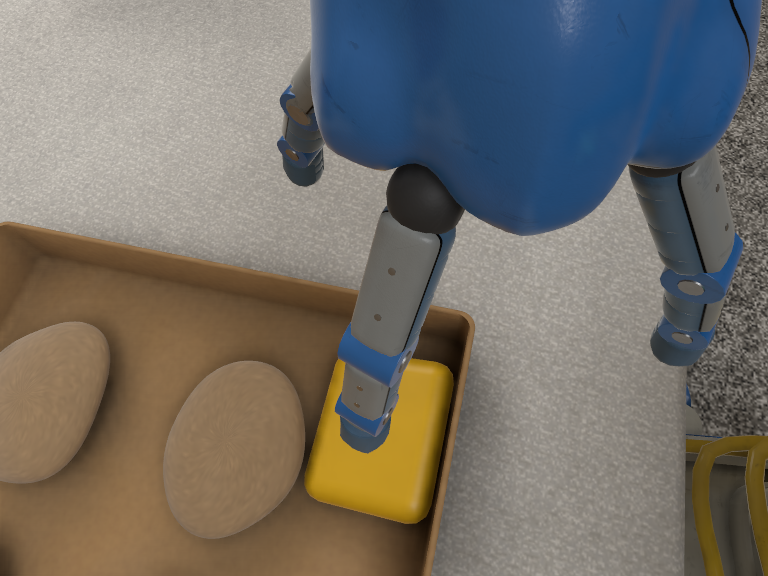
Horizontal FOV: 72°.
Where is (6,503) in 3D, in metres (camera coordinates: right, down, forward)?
(-0.229, 0.131, 0.320)

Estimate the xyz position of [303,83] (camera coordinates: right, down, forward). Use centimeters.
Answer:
(-2.7, -6.8, 17.5)

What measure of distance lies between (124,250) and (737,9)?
335mm

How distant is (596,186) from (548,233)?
28.9 cm

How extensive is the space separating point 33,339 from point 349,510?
0.726ft

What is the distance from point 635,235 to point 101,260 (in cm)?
37.5

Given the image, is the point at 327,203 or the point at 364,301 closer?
the point at 364,301

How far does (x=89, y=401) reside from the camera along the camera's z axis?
12.35 inches

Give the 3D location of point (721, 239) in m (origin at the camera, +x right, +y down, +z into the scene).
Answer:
(0.090, -0.013, 0.141)

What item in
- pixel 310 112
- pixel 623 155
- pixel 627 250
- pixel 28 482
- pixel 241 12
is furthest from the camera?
pixel 241 12

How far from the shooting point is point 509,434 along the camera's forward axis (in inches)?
12.75

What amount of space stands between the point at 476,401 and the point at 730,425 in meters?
0.940

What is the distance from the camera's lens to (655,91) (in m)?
0.094

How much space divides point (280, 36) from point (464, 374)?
1.177 feet

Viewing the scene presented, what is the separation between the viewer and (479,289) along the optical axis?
36.4cm

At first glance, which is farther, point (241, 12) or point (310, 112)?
point (241, 12)

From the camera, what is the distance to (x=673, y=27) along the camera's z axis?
9.0 centimetres

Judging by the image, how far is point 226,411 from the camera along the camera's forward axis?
11.74 inches

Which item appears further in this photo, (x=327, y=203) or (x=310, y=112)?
(x=327, y=203)

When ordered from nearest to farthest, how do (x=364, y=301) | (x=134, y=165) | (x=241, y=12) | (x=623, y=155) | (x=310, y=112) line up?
(x=623, y=155), (x=364, y=301), (x=310, y=112), (x=134, y=165), (x=241, y=12)

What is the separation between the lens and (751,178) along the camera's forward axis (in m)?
1.244

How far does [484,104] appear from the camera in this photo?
3.62 inches

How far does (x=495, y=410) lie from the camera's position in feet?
1.083
